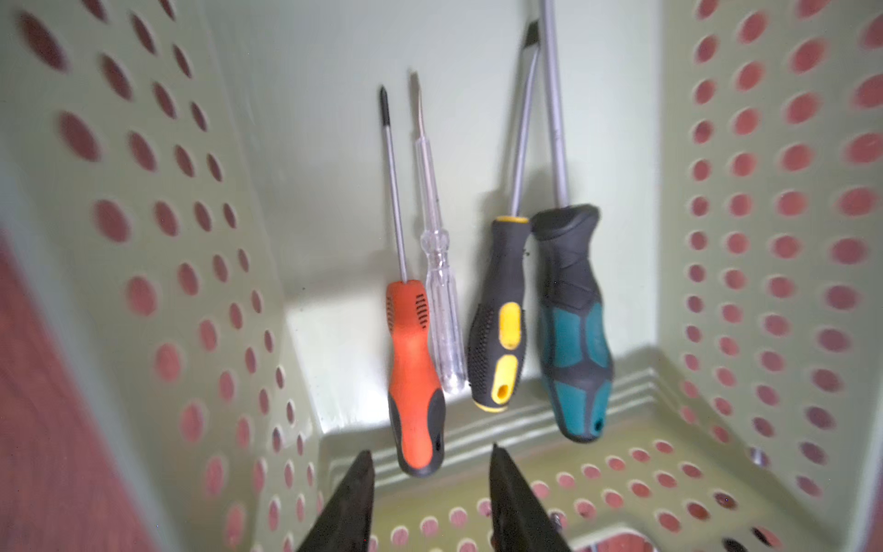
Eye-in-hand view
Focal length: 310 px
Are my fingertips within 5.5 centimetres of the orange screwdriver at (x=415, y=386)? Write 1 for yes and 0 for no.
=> 1
